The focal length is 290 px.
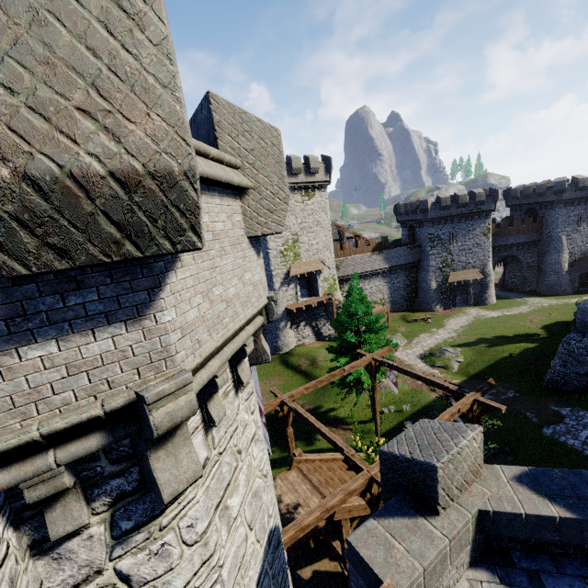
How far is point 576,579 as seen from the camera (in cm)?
453

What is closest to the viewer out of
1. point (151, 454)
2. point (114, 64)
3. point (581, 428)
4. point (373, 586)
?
point (114, 64)

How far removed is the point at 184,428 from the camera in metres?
3.33

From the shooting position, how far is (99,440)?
2.76 meters

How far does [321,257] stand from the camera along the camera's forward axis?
38375 mm

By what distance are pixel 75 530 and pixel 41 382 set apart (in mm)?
1694

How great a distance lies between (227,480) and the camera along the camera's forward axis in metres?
4.80

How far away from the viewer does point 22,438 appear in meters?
2.35

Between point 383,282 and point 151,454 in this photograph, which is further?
point 383,282

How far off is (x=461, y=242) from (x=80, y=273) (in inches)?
1981

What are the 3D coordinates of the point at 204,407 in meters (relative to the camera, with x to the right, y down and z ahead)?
(-1.28, 1.63, 4.21)

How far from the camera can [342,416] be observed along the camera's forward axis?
23.2 m

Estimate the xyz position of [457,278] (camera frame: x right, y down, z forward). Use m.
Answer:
(24.94, -2.31, 44.72)

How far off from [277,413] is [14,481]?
41.5 feet

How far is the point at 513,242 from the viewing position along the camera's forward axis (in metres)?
47.4

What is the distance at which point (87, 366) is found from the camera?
2.62 m

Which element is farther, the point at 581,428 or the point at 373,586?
the point at 581,428

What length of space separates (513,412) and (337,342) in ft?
39.1

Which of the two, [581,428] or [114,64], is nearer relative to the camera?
[114,64]

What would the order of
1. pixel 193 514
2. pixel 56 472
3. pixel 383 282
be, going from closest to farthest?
pixel 56 472 → pixel 193 514 → pixel 383 282

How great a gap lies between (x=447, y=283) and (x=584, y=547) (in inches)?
1741

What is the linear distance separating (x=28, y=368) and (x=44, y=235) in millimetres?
1203

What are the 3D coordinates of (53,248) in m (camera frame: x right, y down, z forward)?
(-1.65, -0.31, 2.02)
